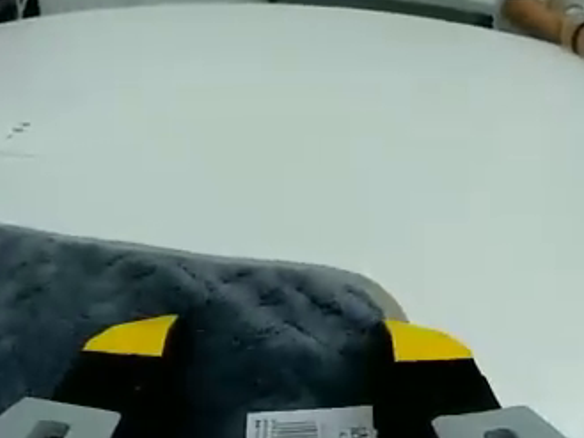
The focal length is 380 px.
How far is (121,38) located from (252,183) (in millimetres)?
410

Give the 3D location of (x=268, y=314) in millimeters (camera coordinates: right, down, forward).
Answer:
(-8, 33, 128)

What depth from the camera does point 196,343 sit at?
11.6cm

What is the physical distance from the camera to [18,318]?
114 mm

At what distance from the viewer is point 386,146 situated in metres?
0.236

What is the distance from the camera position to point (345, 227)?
0.572 ft

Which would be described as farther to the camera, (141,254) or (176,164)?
(176,164)

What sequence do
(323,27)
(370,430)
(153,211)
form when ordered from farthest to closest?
(323,27), (153,211), (370,430)

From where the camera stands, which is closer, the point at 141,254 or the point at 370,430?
the point at 370,430

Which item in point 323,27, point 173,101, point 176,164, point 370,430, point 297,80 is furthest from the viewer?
point 323,27

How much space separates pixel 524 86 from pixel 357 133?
28.1 cm

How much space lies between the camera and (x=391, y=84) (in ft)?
1.073

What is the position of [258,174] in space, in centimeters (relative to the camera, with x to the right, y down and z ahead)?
(-1.8, -2.4, 20.5)

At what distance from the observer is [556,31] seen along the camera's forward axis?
0.661 meters

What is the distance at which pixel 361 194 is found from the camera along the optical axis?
0.640 feet

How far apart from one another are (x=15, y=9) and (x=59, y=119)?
2.650 m

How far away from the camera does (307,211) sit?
18.2 cm

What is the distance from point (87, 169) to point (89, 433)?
0.178m

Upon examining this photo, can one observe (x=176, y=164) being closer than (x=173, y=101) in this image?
Yes

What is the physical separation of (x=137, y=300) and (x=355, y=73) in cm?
30.4

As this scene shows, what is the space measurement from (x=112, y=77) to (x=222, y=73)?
0.112m

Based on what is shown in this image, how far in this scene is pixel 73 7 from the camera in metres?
1.912

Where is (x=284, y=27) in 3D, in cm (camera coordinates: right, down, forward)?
(-0.8, -27.8, 49.9)
